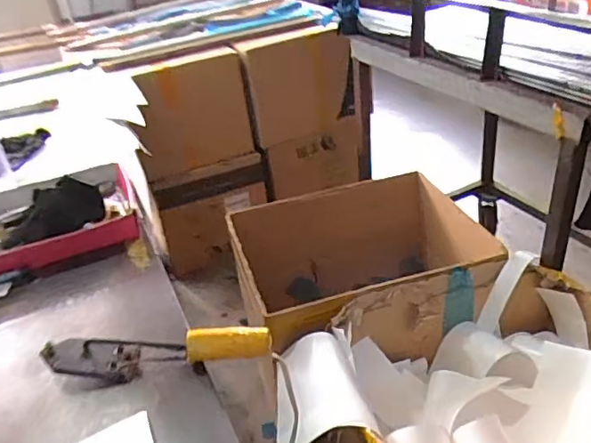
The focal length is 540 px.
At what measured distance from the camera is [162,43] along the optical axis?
2275 mm

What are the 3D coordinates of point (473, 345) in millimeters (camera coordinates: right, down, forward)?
(363, 254, 1089)

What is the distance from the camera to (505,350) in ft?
3.553

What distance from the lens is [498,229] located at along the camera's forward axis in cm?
200.1

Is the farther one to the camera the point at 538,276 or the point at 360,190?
the point at 360,190

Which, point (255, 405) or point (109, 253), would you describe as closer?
point (109, 253)

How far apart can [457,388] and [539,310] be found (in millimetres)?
269

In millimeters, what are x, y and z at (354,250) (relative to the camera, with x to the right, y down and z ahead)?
(168, 82, 1520)

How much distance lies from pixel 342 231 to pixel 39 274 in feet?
2.652

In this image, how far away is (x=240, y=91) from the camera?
1.939 meters

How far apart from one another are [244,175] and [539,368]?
48.88 inches

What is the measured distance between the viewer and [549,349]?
1.057 m

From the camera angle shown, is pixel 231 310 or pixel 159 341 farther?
pixel 231 310

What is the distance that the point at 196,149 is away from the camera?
1863mm

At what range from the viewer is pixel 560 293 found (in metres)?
1.073

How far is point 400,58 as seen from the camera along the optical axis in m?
1.378

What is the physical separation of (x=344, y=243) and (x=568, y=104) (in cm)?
67.7

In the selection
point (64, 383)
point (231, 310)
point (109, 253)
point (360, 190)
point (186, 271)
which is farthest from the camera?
point (186, 271)

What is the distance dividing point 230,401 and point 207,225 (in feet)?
2.316

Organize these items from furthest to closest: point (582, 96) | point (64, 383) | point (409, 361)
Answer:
point (409, 361) → point (582, 96) → point (64, 383)

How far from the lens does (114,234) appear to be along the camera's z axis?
88.3 centimetres

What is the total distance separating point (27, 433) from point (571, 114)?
1.001 metres

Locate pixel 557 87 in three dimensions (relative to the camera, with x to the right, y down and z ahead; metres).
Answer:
(0.511, -0.261, 1.034)
